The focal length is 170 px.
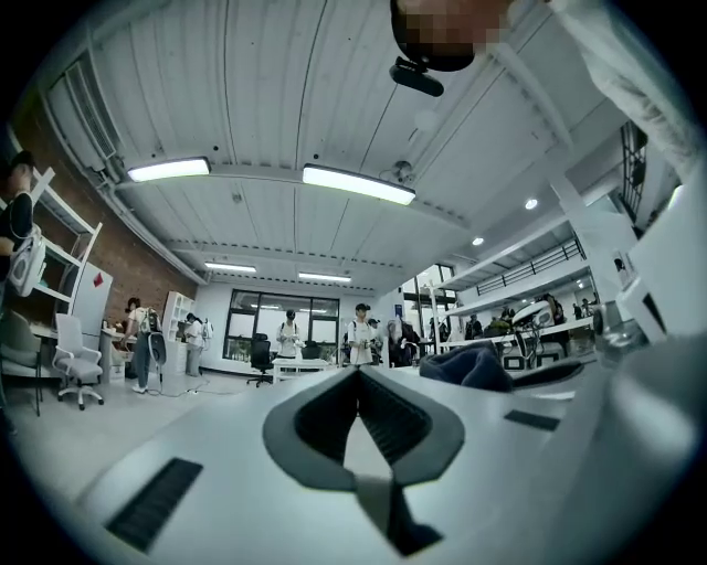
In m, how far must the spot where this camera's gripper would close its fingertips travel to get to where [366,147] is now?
2.011

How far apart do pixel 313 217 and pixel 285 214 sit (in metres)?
0.442

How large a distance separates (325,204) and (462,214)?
7.133ft

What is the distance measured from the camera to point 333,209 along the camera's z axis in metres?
2.352

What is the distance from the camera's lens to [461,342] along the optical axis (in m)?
1.843

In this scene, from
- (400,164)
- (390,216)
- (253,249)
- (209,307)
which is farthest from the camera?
(209,307)

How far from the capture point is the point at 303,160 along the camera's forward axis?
1589 mm

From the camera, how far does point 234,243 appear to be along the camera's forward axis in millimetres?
3030

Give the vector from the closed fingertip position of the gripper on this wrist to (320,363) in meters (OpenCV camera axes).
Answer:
(-0.530, 1.220, 2.320)

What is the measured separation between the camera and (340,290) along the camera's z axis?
5050 millimetres

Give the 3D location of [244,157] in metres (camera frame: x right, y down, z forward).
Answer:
(-1.255, -1.440, 1.434)

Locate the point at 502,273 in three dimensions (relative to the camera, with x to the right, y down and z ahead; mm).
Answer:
(2060, -131, 1876)

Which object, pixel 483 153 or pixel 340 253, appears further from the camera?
pixel 340 253

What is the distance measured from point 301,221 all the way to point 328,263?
1290 mm

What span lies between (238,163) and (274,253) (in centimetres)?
205.2

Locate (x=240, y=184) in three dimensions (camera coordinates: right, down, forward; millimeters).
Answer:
(-1524, -1311, 1784)

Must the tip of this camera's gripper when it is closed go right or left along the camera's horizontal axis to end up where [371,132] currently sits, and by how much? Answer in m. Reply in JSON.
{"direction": "right", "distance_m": 0.164}

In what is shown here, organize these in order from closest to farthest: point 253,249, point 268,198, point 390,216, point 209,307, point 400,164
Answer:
1. point 400,164
2. point 268,198
3. point 390,216
4. point 253,249
5. point 209,307

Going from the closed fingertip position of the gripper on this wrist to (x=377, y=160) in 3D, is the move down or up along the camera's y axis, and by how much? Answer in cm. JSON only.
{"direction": "up", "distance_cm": 142.4}

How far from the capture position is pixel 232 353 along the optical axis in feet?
12.611

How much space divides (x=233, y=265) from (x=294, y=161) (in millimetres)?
2759

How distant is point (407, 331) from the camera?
5.238 m

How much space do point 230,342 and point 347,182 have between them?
4957 mm

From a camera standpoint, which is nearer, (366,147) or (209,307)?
(366,147)

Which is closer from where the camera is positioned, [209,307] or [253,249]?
[253,249]

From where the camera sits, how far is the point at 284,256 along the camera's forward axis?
11.177ft

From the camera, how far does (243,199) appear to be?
2.023 metres
